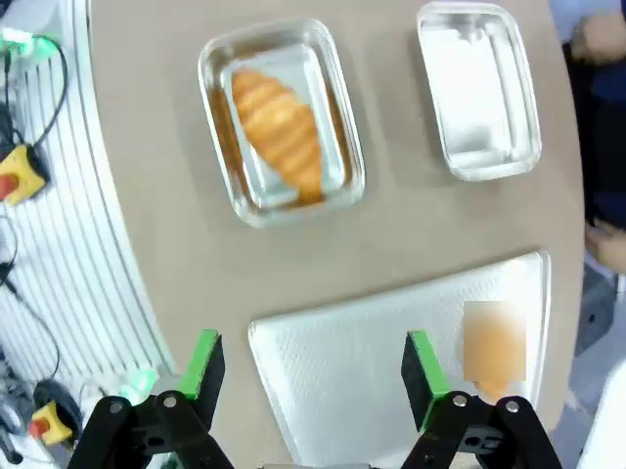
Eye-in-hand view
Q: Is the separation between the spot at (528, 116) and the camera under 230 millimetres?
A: No
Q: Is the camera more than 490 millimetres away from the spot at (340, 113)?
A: No
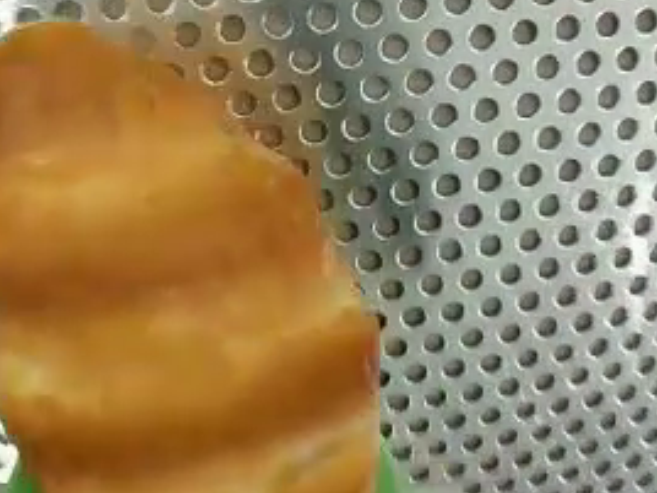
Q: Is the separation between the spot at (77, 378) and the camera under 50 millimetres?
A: No
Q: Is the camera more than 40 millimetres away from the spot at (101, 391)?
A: Yes
